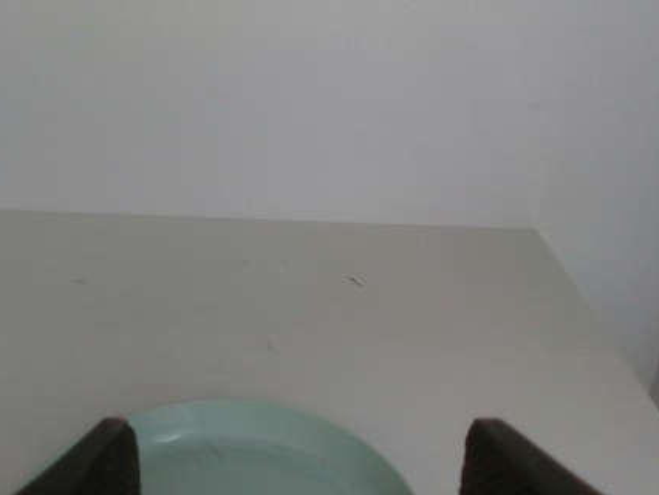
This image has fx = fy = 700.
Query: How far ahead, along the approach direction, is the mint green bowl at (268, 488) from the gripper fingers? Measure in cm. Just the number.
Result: 18.3
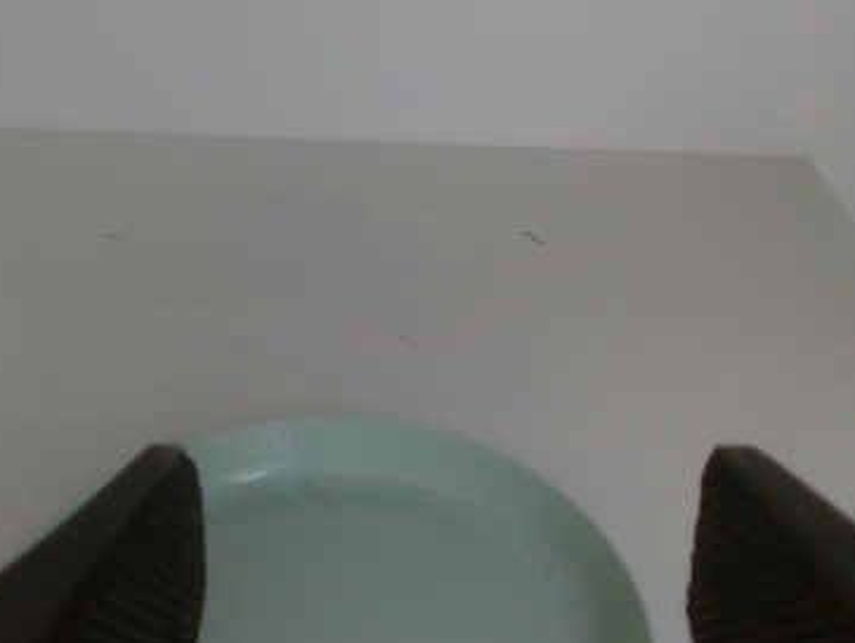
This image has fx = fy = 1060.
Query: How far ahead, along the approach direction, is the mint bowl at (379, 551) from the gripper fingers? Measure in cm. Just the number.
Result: 18.4
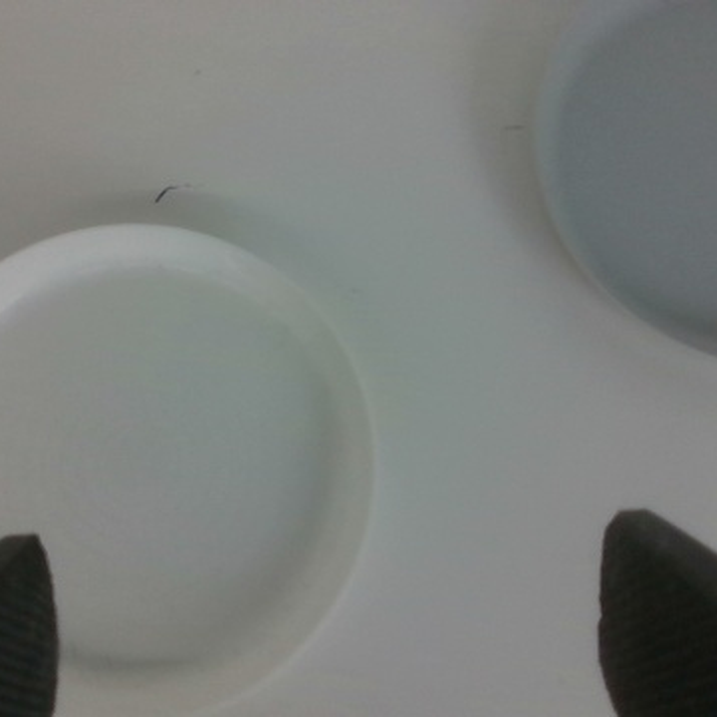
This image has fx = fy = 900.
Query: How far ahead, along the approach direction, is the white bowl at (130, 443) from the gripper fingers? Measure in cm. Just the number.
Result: 22.2
